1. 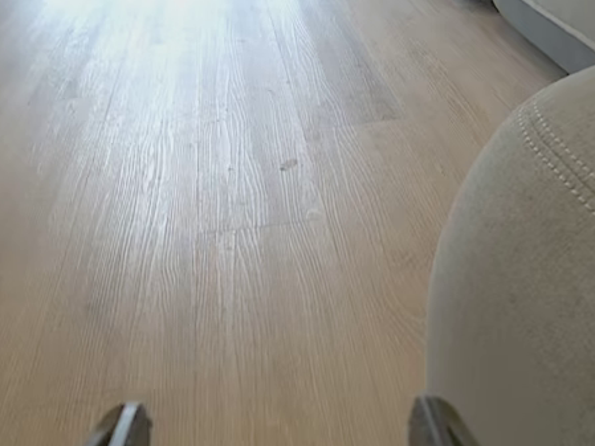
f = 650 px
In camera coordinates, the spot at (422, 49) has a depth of 139.7cm.
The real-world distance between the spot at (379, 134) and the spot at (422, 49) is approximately 39.1cm.
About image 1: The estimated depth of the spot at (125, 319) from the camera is 74.5cm.
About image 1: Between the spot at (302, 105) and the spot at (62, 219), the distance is 48.5cm.
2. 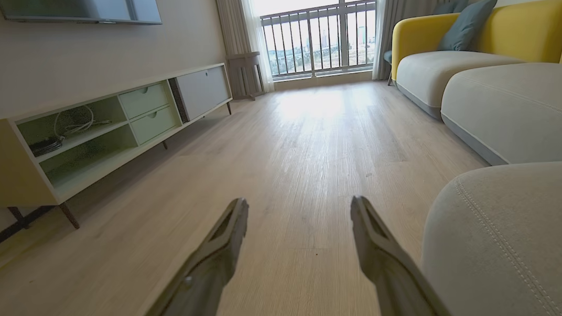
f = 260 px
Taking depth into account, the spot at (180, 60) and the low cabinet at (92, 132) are 139.3cm apart.
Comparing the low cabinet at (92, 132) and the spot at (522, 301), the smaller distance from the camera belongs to the spot at (522, 301).
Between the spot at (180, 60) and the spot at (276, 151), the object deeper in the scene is the spot at (180, 60).
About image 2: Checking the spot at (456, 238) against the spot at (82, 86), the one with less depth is the spot at (456, 238).
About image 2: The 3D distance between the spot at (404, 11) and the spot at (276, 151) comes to 259.2cm.
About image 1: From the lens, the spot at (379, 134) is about 108.8cm away.
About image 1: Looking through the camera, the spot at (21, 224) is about 95.2cm away.
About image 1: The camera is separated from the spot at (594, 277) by 24.3cm.
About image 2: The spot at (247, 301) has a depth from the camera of 67.5cm.
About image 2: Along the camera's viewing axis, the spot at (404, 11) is 292.5cm out.
